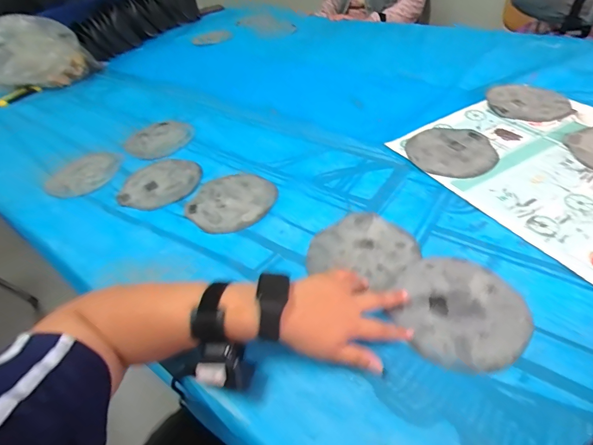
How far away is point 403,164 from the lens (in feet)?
2.058

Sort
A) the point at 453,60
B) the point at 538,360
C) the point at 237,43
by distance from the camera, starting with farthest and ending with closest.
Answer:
the point at 237,43 → the point at 453,60 → the point at 538,360

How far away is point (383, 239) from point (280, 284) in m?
0.213

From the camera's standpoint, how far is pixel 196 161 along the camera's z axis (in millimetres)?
727

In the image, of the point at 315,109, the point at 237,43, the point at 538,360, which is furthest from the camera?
the point at 237,43

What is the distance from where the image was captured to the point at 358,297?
38.8 cm

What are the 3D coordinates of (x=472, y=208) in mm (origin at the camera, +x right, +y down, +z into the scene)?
(266, -21, 528)

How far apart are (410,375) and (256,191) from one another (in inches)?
15.22

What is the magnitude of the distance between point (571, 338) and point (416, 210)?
0.804 feet

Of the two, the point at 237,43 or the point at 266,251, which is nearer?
the point at 266,251

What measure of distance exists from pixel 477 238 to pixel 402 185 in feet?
0.491

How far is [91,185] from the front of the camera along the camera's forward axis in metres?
0.712

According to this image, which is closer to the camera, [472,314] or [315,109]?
[472,314]

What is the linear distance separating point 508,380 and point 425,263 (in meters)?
0.160

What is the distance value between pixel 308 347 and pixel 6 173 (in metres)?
0.812

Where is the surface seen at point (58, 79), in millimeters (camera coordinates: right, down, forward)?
(-717, -431, 1058)

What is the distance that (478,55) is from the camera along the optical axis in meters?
0.981

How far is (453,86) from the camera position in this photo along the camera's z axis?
0.839 metres

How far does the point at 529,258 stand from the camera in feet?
1.486

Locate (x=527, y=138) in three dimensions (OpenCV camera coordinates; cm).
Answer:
(42.4, -15.5, 64.2)

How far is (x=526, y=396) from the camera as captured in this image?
0.338 meters

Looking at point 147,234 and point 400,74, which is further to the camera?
point 400,74

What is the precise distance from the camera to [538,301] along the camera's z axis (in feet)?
1.330
